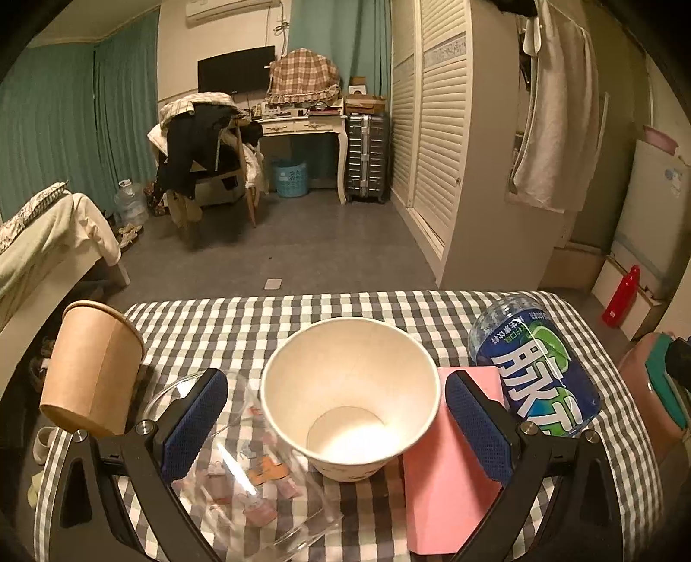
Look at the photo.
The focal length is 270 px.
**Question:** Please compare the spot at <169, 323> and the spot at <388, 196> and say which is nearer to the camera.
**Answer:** The spot at <169, 323>

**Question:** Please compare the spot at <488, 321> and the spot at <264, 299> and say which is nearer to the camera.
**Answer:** The spot at <488, 321>

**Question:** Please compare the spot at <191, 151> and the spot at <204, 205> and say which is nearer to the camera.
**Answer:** The spot at <191, 151>

